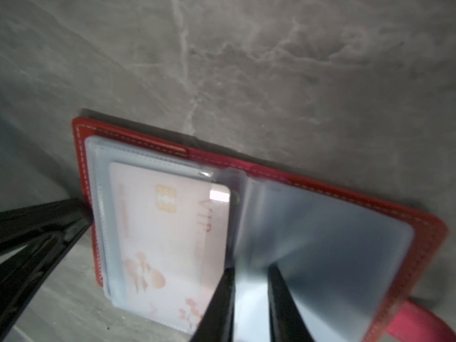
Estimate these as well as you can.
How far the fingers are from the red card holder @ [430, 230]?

7.7 cm

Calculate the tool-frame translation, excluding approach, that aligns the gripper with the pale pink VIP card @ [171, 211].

left by 3.3 cm, up by 3.1 cm

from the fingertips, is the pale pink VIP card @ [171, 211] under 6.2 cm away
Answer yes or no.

yes

